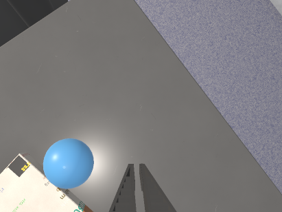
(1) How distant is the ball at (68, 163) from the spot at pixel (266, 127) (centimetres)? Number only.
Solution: 132.3
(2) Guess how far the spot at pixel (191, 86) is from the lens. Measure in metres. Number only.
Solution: 0.312
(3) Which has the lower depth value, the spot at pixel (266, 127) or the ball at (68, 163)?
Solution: ball at (68, 163)
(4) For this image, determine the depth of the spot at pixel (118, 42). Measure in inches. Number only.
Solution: 12.0
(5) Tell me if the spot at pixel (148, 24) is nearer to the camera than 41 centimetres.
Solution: yes
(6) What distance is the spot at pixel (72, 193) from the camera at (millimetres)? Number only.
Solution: 272
